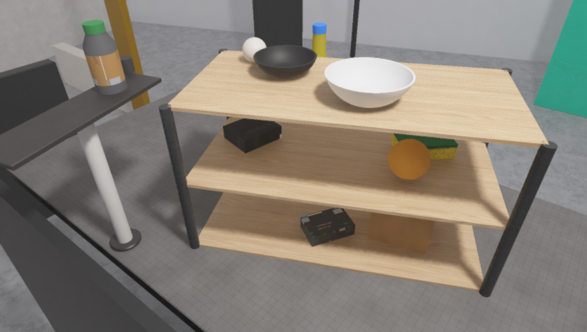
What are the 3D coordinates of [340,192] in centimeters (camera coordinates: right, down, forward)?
(7.5, 4.3, 63.5)

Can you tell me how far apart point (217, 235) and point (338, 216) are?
0.235 meters

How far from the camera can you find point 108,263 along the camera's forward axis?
1.594 metres

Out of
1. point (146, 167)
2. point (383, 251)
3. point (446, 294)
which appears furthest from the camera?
point (146, 167)

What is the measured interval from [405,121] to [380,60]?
0.130 m

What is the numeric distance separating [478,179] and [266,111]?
37.4cm

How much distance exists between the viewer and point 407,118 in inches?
21.29

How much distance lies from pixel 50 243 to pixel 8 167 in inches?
5.85

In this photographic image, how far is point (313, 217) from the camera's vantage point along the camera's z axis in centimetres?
75.6

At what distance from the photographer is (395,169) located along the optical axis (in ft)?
2.094

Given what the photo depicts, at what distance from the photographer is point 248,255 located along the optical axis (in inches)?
28.44

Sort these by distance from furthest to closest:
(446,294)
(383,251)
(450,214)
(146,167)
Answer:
1. (146,167)
2. (383,251)
3. (446,294)
4. (450,214)

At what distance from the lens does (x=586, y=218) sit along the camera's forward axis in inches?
31.33

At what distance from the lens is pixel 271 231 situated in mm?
764

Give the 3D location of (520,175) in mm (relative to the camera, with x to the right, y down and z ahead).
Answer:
(1167, 48, 2048)

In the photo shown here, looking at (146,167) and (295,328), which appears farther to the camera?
(146,167)

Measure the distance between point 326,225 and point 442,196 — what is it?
0.708ft

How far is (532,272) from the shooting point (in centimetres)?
68.7

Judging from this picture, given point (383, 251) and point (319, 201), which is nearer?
point (319, 201)

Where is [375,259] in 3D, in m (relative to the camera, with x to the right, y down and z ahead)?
(0.146, 0.165, 0.706)

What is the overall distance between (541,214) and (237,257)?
614 millimetres

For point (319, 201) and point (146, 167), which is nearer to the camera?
point (319, 201)

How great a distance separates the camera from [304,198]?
62.5 cm
